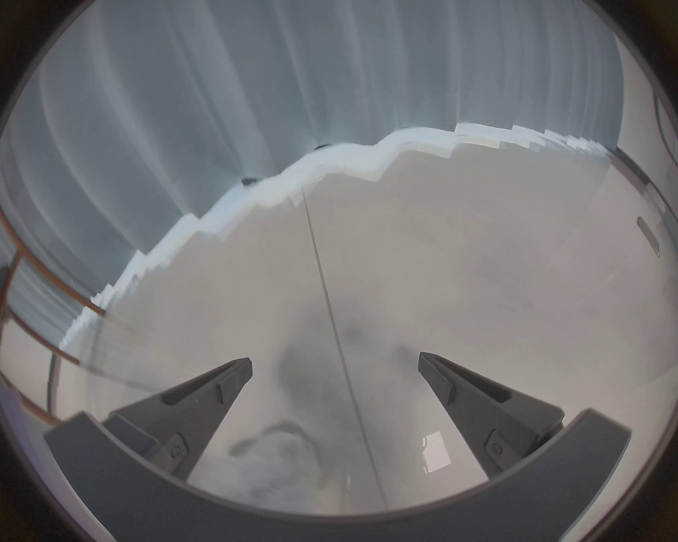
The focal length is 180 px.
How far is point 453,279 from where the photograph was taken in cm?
15.2

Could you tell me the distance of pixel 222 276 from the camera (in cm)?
21.9

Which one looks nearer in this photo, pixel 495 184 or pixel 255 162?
pixel 495 184

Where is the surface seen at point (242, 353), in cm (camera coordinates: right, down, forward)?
(-9.4, 8.0, 15.6)

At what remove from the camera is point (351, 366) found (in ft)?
0.433

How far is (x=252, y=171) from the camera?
32.3 cm

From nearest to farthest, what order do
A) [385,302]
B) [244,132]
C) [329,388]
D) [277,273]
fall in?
[329,388], [385,302], [277,273], [244,132]

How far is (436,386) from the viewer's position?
0.242ft

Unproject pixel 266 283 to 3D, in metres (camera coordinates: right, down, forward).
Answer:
(-0.081, 0.013, 0.199)

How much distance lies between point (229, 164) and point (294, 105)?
6.64 inches

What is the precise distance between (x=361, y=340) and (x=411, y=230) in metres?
0.134

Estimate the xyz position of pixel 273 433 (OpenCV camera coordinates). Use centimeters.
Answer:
(-5.2, 13.1, 11.2)

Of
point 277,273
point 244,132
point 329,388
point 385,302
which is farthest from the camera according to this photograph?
point 244,132

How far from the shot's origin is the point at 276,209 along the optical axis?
0.284 meters

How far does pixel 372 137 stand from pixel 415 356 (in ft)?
1.161

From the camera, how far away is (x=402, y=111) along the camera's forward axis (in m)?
0.300

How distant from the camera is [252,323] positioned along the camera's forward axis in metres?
0.173

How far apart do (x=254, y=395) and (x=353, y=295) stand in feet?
0.420

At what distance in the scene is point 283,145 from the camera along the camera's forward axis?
26.6 cm

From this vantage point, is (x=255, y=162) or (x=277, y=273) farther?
(x=255, y=162)

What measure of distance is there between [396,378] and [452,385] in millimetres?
65

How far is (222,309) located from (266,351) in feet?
0.272

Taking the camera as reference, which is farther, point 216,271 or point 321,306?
point 216,271
